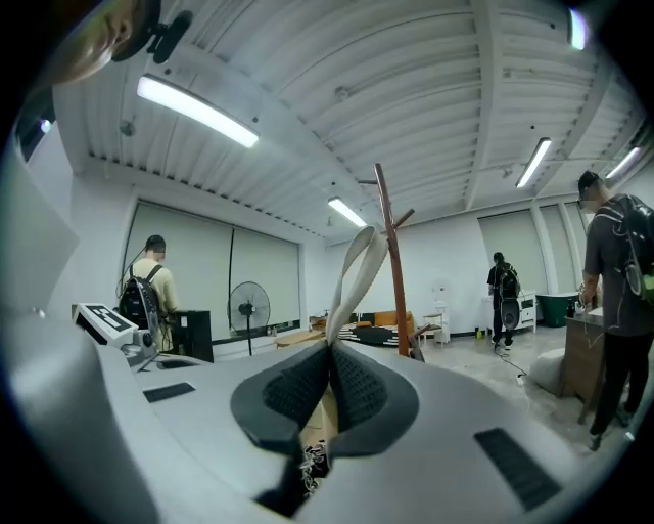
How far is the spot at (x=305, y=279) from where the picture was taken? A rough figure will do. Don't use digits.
Five hundred forty-four centimetres.
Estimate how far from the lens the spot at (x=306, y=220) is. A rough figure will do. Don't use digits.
Four hundred ninety-two centimetres.
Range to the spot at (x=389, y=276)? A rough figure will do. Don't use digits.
Five hundred nineteen centimetres.
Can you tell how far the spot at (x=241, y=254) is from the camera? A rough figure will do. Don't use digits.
Three hundred ninety-four centimetres.
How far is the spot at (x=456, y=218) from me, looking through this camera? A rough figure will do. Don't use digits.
Four hundred two centimetres.
